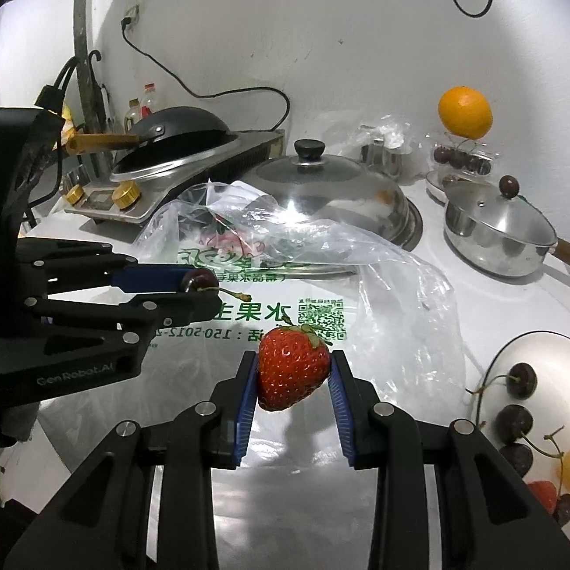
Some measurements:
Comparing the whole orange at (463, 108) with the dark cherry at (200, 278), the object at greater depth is the whole orange.
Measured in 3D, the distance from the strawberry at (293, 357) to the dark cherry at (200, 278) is three inches.
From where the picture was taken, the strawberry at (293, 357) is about four inches away.
